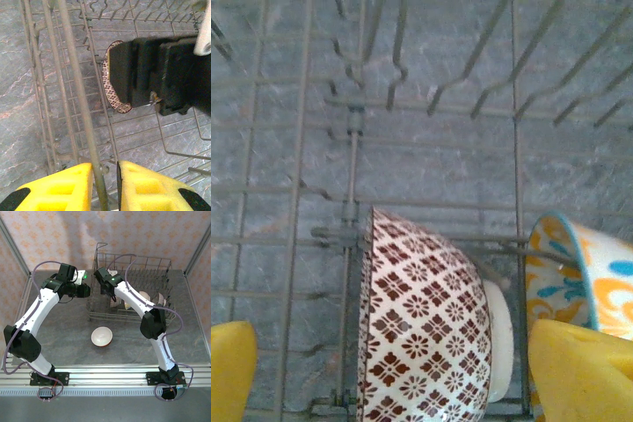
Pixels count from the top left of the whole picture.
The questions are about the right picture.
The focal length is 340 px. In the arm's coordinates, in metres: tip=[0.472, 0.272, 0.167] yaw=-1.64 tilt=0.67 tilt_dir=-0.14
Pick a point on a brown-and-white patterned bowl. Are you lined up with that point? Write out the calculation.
Brown-and-white patterned bowl: at (423, 325)
Where the gripper would land, going straight down: (390, 330)
Gap right in the image ≈ 0.011 m
Gap up in the image ≈ 0.001 m
Image right, in the arm's axes = (cos(yaw), sin(yaw)) = (cos(-1.64), sin(-1.64)) = (-0.069, -0.998)
Image up, in the arm's axes = (-sin(yaw), cos(yaw)) = (0.998, -0.069)
Move = gap right * image right + gap up * image up = 0.011 * (-0.069, -0.998) + 0.001 * (0.998, -0.069) = (0.000, -0.011) m
Target = tip + move = (0.472, 0.272) + (0.000, -0.011) = (0.472, 0.261) m
Distance to move = sqrt(0.000^2 + (-0.011)^2) = 0.011 m
Lined up (within 0.02 m)? 0.011 < 0.02, so yes
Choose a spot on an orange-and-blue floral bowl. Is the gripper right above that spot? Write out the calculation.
Orange-and-blue floral bowl: at (599, 272)
Where the gripper would land, going straight down: (390, 330)
Gap right in the image ≈ 0.076 m
Gap up in the image ≈ 0.017 m
Image right, in the arm's axes = (cos(yaw), sin(yaw)) = (cos(-1.64), sin(-1.64)) = (-0.069, -0.998)
Image up, in the arm's axes = (-sin(yaw), cos(yaw)) = (0.998, -0.069)
Move = gap right * image right + gap up * image up = 0.076 * (-0.069, -0.998) + 0.017 * (0.998, -0.069) = (0.012, -0.077) m
Target = tip + move = (0.472, 0.272) + (0.012, -0.077) = (0.484, 0.195) m
Distance to move = sqrt(0.012^2 + (-0.077)^2) = 0.078 m
Lined up (within 0.02 m)? 0.078 >= 0.02, so no
